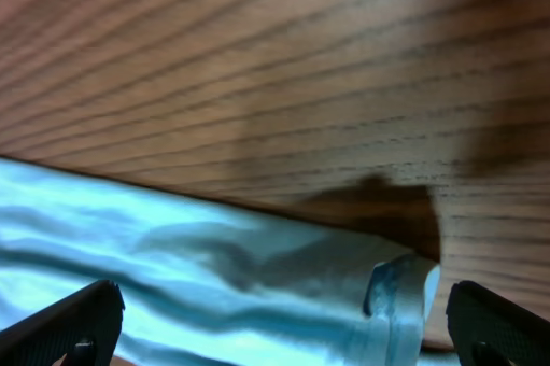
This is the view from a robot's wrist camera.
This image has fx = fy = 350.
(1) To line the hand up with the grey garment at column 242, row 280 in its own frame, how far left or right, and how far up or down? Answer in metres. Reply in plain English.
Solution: In the gripper's frame, pointing the fingers straight at the grey garment at column 242, row 280 calls for a shift of 0.017 metres left and 0.031 metres down.
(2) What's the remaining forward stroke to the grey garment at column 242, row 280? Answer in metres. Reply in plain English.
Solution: The fingertips would draw level with the grey garment at column 242, row 280 after a forward move of 0.042 metres.
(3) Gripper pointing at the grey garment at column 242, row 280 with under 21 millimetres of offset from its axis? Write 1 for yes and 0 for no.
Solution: 0
